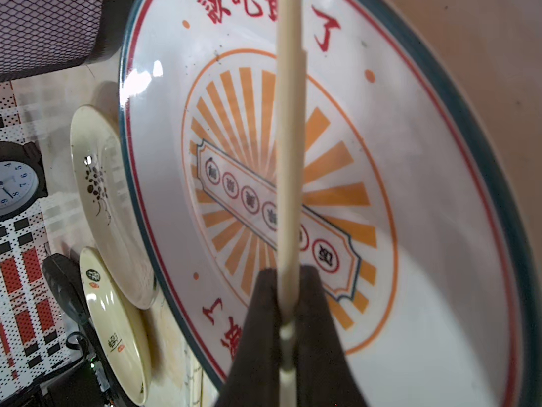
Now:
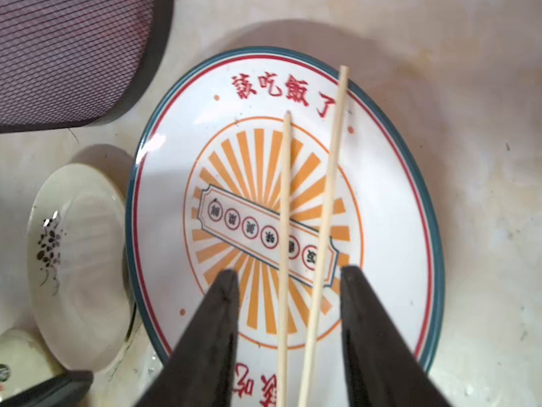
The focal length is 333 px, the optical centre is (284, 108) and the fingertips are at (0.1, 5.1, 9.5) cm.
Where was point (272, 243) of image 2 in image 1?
[275, 224]
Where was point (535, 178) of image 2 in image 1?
out of view
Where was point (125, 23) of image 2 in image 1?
out of view
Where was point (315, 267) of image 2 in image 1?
[330, 267]
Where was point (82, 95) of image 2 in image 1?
[49, 34]
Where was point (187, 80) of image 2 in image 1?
[142, 3]
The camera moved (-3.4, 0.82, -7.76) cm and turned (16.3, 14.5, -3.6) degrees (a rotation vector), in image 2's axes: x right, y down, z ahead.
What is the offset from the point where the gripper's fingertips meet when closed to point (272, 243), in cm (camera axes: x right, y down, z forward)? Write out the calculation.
Same point in image 1: (275, 224)
Lens distortion: small
Without the rotation = (275, 224) rotated by (-16.3, -14.5, 3.6) degrees = (166, 351)
Parallax in y = 351 - 243 = 108 px
Pixels from centre = 351 - 108 = 243 px
Depth = (focal length * move down - pixels from centre * move ahead) / parallax = (333 * 0.82 - 243 * (-7.76)) / 108 = (273.06 - (-1885.68)) / 108 = 2158.74 / 108 = 20.0 cm
Right of the camera: about -0.7 cm
Down from the camera: about 7.6 cm
From the fingertips = (right, down, depth) - fingertips = (-0.7, 7.6, 20.0) - (0.1, 5.1, 9.5) = (-0.8, 2.5, 10.5) cm
Between the fingers? no
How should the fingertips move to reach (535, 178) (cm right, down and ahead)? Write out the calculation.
Same point in image 1: out of view, so can't triangulate
Depth: about 14.2 cm
Right of the camera: about 10.7 cm
Down from the camera: about 2.8 cm
From the fingertips = (right, down, depth) - fingertips = (10.7, 2.8, 14.2) - (0.1, 5.1, 9.5) = (10.6, -2.3, 4.7) cm
Between the fingers? no
